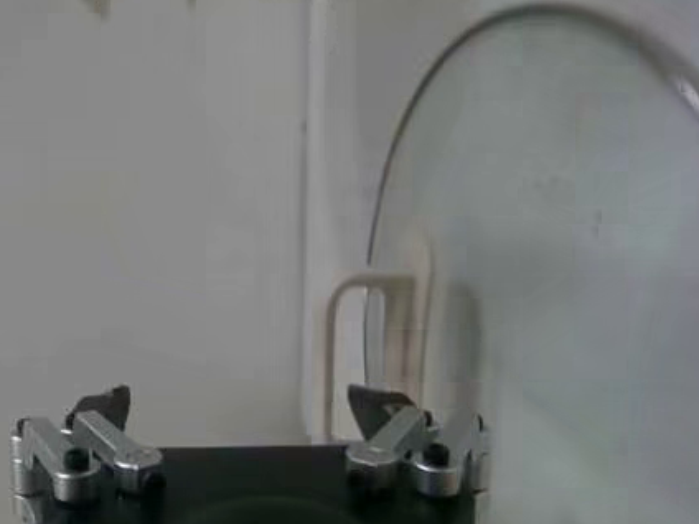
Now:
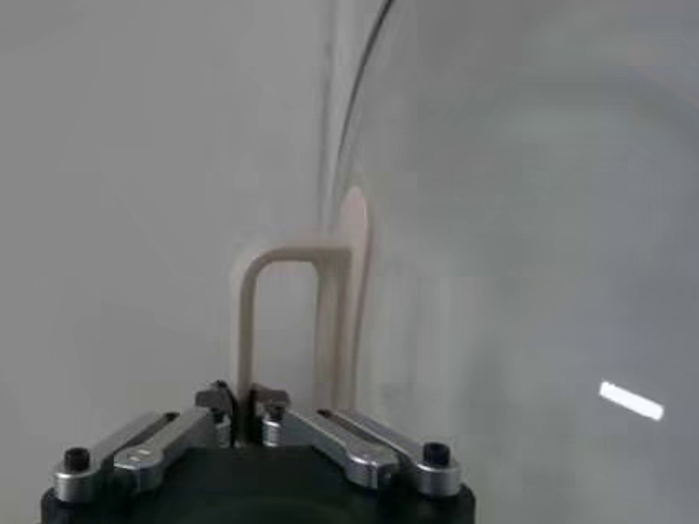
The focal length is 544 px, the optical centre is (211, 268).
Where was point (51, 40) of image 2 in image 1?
[60, 123]
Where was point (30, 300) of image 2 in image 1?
[39, 354]
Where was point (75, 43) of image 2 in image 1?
[81, 125]
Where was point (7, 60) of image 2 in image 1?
[21, 140]
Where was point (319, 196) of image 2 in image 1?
[300, 254]
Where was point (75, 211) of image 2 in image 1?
[80, 272]
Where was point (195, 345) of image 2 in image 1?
[191, 392]
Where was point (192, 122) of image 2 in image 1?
[185, 192]
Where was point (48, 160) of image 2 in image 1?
[57, 227]
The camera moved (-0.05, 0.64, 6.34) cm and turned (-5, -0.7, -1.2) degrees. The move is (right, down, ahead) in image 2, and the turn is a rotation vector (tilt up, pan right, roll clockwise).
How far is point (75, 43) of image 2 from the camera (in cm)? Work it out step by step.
Same point in image 1: (81, 125)
Lens distortion: small
With the camera's turn undone = (81, 125) rotated by (5, 0.7, 1.2) degrees = (88, 71)
Parallax in y = 71 - 43 = 28 px
Pixels from centre = 71 - 268 = -197 px
Depth = (focal length · move down - pixels from centre · move ahead) / parallax = (544 · 0.64 - (-197) · 6.34) / 28 = (348.16 - (-1248.98)) / 28 = 1597.14 / 28 = 57.0 cm
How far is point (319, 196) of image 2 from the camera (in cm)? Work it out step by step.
Same point in image 1: (300, 254)
Lens distortion: small
With the camera's turn undone = (300, 254) rotated by (5, 0.7, 1.2) degrees = (308, 208)
Parallax in y = 208 - 196 = 12 px
Pixels from centre = 208 - 268 = -60 px
Depth = (focal length · move down - pixels from centre · move ahead) / parallax = (544 · 0.64 - (-60) · 6.34) / 12 = (348.16 - (-380.4)) / 12 = 728.56 / 12 = 60.7 cm
